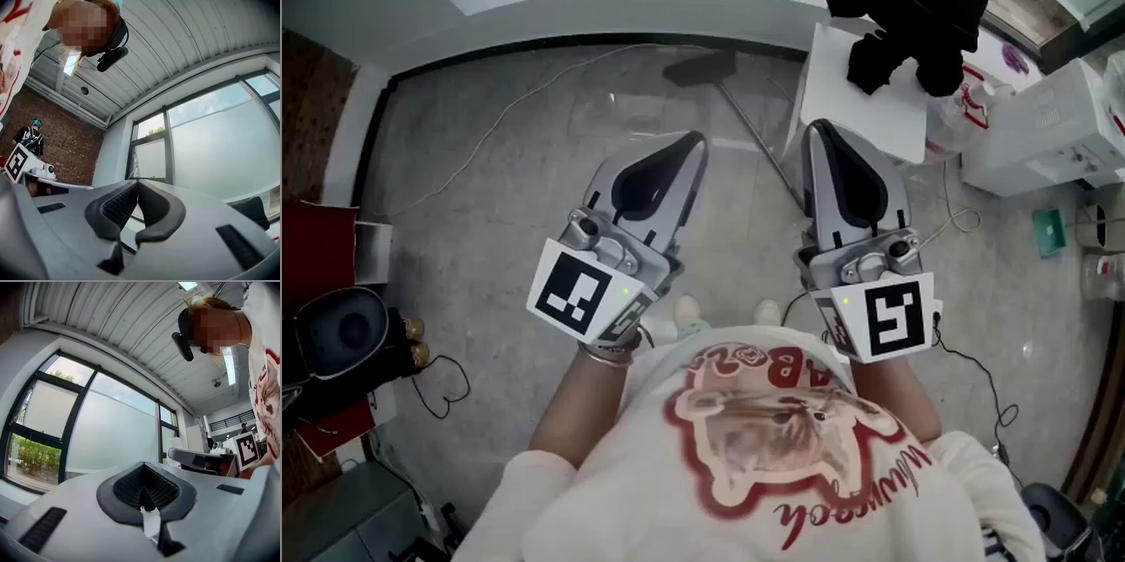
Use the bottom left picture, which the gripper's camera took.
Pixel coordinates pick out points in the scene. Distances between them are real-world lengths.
The estimated distance from the spot at <91, 406> to the spot at <101, 418> is 0.26 m.
The spot at <115, 347> appears at a camera distance of 1.25 m.
The spot at <101, 418> is at a depth of 1.26 m.
In this photo, of the spot at <123, 427> and the spot at <99, 435>, the one closer to the camera is the spot at <99, 435>.
The spot at <82, 363> has a depth from the camera of 1.22 m.
Going straight from the spot at <82, 363> to the spot at <115, 347> covers 0.69 m.
